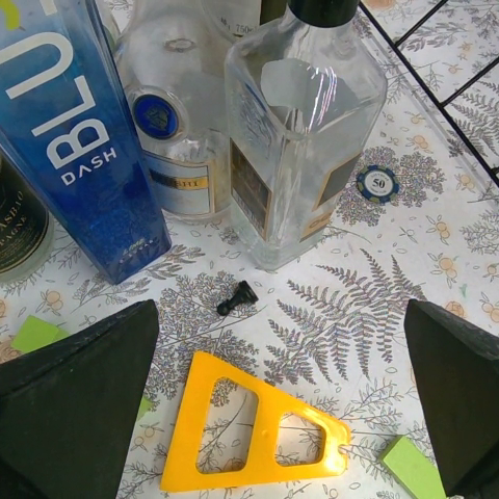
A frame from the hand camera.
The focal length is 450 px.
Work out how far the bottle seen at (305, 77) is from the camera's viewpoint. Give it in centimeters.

19.7

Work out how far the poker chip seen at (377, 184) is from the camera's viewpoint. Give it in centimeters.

41.8

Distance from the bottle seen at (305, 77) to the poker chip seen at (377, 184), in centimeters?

23.5

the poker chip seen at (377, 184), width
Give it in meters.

0.041

